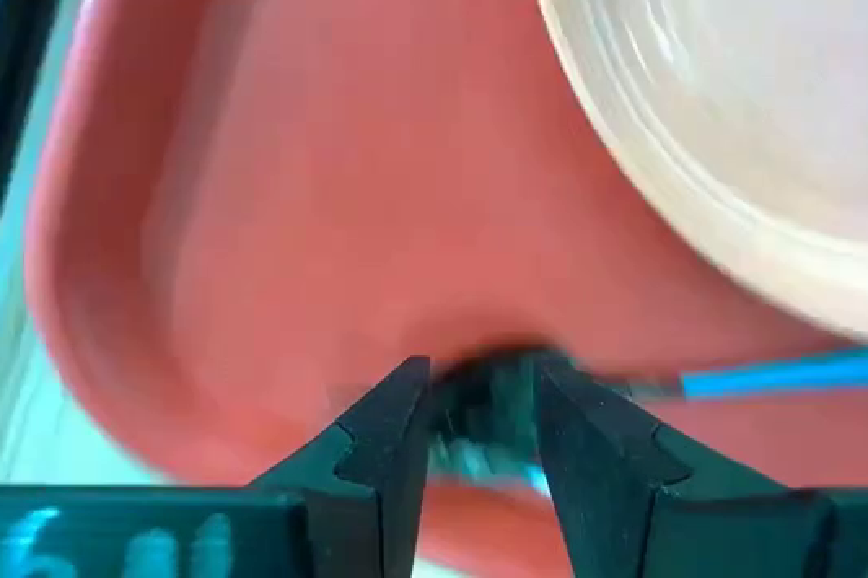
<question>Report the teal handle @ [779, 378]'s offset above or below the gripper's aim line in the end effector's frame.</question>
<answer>0.029 m down.</answer>
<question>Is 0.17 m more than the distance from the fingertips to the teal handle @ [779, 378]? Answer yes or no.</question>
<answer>Yes.</answer>
